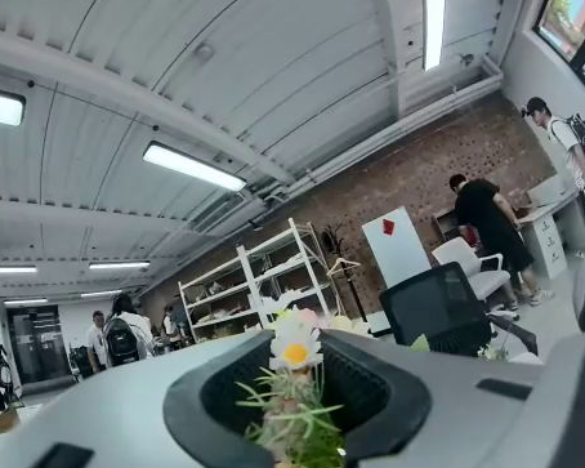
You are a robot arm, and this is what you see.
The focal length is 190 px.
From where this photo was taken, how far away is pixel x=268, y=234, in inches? It's roughly 137.6 in from the lens.
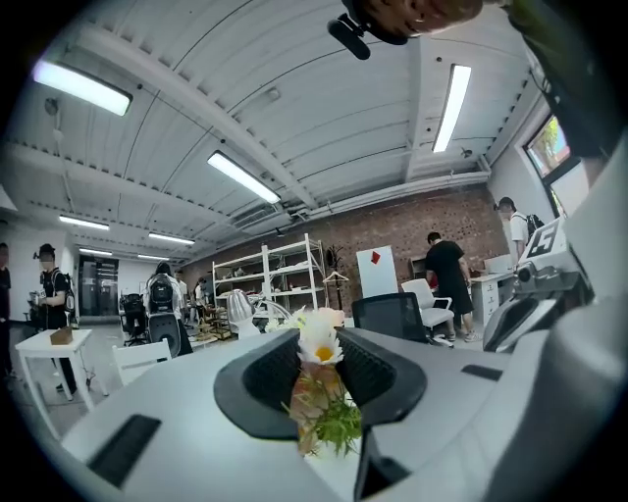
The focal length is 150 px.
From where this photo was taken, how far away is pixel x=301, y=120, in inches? It's roughly 52.3 in from the lens.
